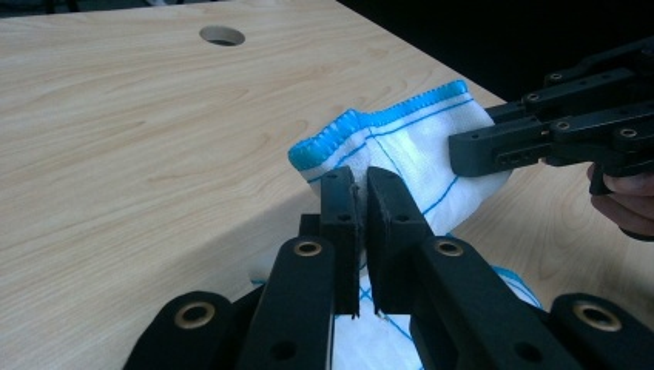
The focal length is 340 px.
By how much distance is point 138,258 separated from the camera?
18.1 centimetres

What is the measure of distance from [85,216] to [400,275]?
19.3 centimetres

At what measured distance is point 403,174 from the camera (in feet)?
0.439

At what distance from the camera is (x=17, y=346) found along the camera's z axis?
14.4 cm

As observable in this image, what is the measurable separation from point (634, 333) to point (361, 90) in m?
0.337

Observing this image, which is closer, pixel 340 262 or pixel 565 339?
pixel 565 339

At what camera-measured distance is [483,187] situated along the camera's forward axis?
6.59 inches

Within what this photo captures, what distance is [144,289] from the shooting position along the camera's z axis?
171mm

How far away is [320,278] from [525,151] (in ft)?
0.430

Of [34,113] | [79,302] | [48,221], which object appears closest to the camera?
[79,302]

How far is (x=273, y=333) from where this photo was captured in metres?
0.050

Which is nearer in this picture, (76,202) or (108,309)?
(108,309)

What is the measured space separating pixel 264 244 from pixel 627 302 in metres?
0.264

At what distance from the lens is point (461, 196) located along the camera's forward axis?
0.161 meters

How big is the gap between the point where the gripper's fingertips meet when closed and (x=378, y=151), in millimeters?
22

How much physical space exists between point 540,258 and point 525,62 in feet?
1.285

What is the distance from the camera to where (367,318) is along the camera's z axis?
184mm

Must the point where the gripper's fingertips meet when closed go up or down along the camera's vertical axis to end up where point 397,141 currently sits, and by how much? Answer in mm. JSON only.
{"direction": "up", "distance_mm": 25}

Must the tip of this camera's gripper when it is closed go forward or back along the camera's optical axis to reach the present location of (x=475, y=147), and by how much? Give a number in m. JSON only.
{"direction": "forward", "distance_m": 0.038}

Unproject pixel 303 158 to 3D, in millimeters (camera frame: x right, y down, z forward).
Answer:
(-6, -7, 94)

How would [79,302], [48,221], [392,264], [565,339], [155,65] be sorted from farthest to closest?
[155,65] → [48,221] → [79,302] → [392,264] → [565,339]

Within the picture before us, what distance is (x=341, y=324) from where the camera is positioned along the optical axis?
0.585 feet

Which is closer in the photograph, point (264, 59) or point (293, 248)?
point (293, 248)

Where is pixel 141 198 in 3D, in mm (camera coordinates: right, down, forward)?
(-115, 9, 208)

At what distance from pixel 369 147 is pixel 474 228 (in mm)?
180

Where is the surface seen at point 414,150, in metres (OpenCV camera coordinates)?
(0.040, -0.015, 0.149)

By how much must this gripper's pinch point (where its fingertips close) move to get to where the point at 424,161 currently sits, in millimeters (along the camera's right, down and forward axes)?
(34, -17, 39)
